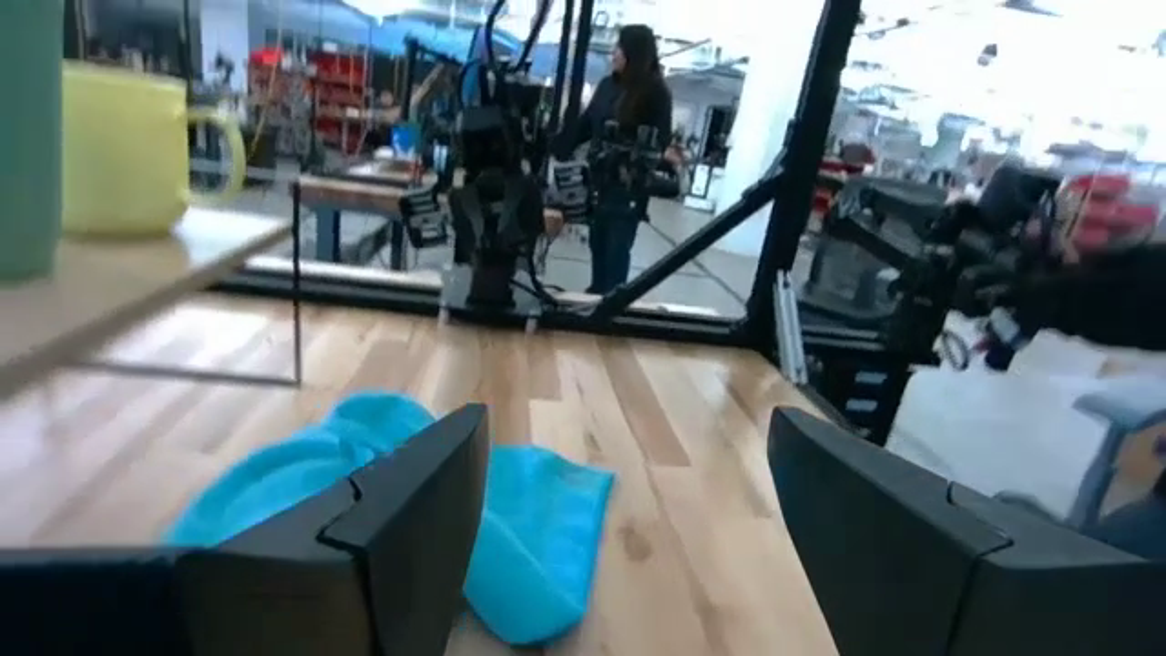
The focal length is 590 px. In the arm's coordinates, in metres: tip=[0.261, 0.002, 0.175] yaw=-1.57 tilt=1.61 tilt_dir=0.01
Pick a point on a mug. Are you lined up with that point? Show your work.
Mug: at (128, 117)
Going straight down, the gripper lands: below the image
Gap right in the image ≈ -0.276 m
Gap up in the image ≈ 0.249 m
Image right, in the arm's axes = (cos(yaw), sin(yaw)) = (cos(-1.57), sin(-1.57)) = (0.001, -1.000)
Image up, in the arm's axes = (-sin(yaw), cos(yaw)) = (1.000, 0.001)
Move = gap right × image right + gap up × image up = -0.276 × (0.001, -1.000) + 0.249 × (1.000, 0.001) = (0.249, 0.276) m
Target = tip + move = (0.261, 0.002) + (0.249, 0.276) = (0.510, 0.278) m
Distance to move = √(0.249² + 0.276²) = 0.372 m
Lined up (within 0.02 m)? 0.372 ≥ 0.02, so no
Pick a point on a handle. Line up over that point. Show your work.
Handle: at (201, 115)
Going straight down, the gripper lands: below the image
Gap right in the image ≈ -0.261 m
Gap up in the image ≈ 0.290 m
Image right, in the arm's axes = (cos(yaw), sin(yaw)) = (cos(-1.57), sin(-1.57)) = (0.001, -1.000)
Image up, in the arm's axes = (-sin(yaw), cos(yaw)) = (1.000, 0.001)
Move = gap right × image right + gap up × image up = -0.261 × (0.001, -1.000) + 0.290 × (1.000, 0.001) = (0.290, 0.261) m
Target = tip + move = (0.261, 0.002) + (0.290, 0.261) = (0.551, 0.263) m
Distance to move = √(0.290² + 0.261²) = 0.390 m
Lined up before the move (within 0.02 m)? 0.390 ≥ 0.02, so no
